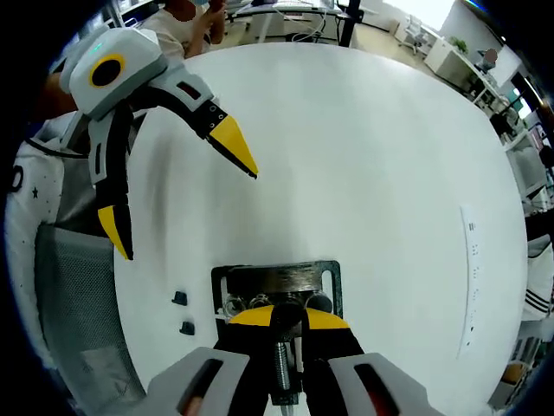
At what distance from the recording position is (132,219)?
198 millimetres

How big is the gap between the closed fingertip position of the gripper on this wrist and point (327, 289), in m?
0.073

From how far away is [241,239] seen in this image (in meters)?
0.196

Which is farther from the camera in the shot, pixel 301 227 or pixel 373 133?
pixel 373 133

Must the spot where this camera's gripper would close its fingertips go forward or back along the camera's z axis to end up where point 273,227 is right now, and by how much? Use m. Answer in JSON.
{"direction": "forward", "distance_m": 0.074}

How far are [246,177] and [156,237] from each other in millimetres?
142

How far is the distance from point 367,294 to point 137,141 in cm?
43.2

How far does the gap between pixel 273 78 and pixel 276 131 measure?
0.138 meters

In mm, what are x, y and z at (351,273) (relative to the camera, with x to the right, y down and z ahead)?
(74, 59, 189)

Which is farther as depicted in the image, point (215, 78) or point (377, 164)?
point (215, 78)

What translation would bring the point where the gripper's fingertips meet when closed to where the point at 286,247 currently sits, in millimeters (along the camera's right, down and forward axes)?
(-4, -33, 69)

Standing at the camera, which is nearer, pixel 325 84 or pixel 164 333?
pixel 164 333

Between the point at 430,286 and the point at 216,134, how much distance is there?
301 mm

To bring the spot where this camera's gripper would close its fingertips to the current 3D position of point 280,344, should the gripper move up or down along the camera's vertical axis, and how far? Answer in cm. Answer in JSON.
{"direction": "down", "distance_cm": 5.0}

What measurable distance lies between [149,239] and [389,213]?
0.313 meters

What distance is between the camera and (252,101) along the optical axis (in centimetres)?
24.1

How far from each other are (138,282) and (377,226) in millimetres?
323

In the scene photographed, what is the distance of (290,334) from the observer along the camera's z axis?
13.7cm

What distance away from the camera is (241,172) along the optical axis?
8.39 inches

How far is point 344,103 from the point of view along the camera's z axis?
0.245 metres

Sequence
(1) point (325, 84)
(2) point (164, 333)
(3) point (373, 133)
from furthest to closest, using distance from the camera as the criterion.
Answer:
(1) point (325, 84), (3) point (373, 133), (2) point (164, 333)

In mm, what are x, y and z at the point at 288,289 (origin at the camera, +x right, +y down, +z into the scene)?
(2, 57, 143)

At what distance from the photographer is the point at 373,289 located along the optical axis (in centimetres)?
18.5

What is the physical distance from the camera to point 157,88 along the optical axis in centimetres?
8.9

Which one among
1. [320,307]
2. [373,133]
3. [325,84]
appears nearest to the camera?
[320,307]

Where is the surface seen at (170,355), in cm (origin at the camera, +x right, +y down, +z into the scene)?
(-15.6, 18.2, 15.8)

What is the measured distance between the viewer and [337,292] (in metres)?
0.181
